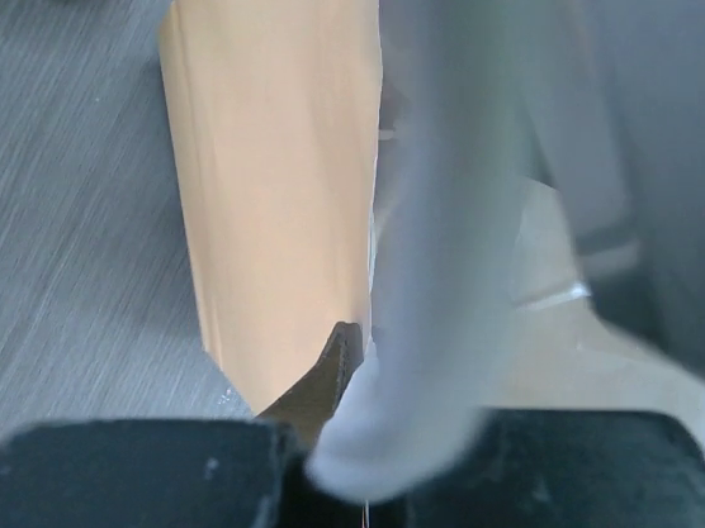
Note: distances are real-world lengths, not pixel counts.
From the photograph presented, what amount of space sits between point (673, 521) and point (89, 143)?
380 mm

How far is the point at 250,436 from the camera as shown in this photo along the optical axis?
3.4 centimetres

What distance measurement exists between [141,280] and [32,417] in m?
0.115

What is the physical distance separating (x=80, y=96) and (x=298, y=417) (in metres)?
0.338

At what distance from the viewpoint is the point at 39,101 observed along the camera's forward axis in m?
0.329

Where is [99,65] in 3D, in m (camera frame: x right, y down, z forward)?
(-0.169, -0.133, 0.339)

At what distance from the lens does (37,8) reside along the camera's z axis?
0.325m

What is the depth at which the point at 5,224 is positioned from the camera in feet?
1.077

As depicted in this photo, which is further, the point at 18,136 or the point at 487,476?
the point at 18,136

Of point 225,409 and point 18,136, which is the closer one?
point 18,136

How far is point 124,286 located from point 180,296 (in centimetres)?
3.8

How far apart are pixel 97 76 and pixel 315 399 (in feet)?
1.100

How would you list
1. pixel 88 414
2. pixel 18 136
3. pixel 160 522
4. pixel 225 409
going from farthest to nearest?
pixel 225 409 → pixel 88 414 → pixel 18 136 → pixel 160 522

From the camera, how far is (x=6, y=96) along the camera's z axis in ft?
1.060

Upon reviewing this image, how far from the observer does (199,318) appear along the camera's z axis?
0.368 metres

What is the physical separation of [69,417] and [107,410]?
0.024 meters

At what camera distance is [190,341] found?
374 millimetres

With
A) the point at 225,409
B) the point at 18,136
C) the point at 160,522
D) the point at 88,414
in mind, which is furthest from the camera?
the point at 225,409

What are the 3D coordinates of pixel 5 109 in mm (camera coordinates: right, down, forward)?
(-219, -98, 323)

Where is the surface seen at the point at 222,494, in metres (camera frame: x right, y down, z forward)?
(-0.008, 0.015, 0.031)

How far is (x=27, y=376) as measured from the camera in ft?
1.113

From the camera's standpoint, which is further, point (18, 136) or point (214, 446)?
point (18, 136)

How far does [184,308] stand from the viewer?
37.0 centimetres
